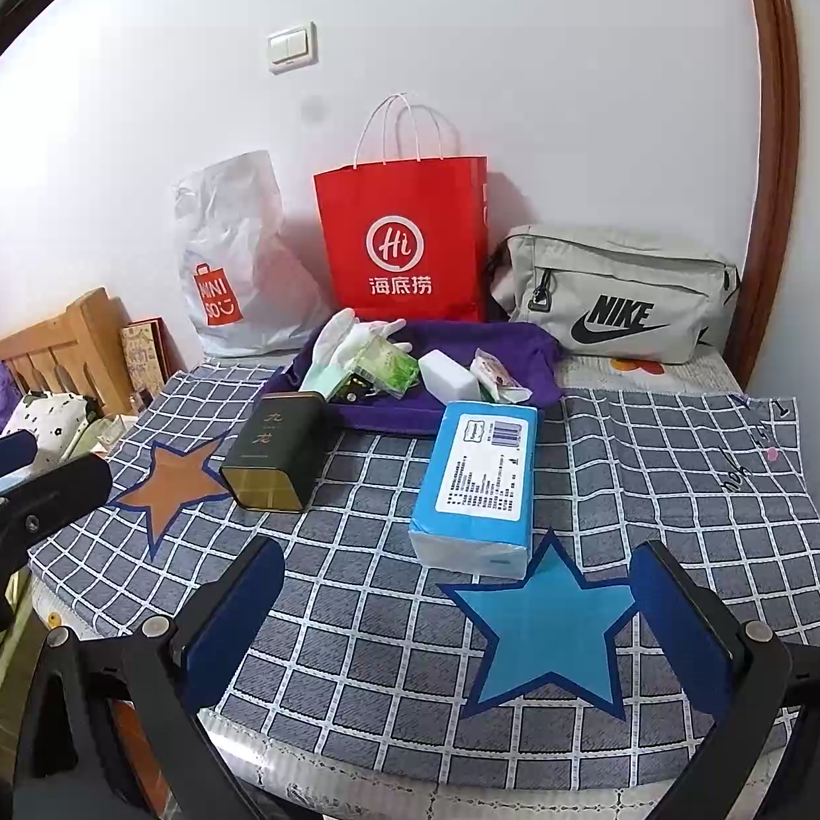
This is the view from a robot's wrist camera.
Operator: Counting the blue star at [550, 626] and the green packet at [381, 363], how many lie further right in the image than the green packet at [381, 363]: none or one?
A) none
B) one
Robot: B)
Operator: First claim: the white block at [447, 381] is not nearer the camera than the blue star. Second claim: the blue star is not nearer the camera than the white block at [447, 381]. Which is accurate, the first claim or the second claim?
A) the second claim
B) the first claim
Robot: B)
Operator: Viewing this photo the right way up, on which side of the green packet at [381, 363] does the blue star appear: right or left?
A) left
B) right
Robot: B)
